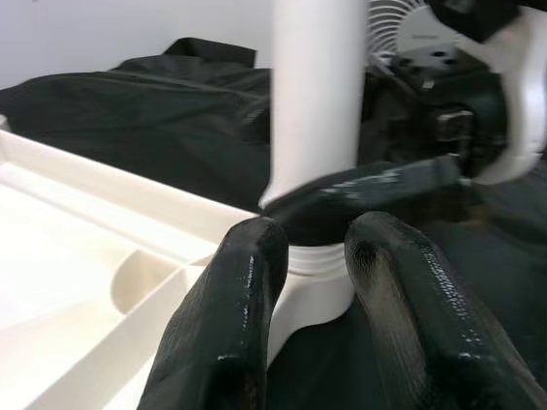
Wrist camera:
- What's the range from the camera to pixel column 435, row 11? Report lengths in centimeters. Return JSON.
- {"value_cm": 14.7}
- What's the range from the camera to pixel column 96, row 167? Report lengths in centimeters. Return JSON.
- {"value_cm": 28.0}
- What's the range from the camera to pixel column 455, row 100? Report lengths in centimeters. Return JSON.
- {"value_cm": 14.8}
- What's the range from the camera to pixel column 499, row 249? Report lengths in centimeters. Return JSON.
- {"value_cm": 26.1}
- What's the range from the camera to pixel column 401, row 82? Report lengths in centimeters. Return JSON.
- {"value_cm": 16.5}
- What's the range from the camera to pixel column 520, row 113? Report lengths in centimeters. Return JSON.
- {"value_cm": 14.7}
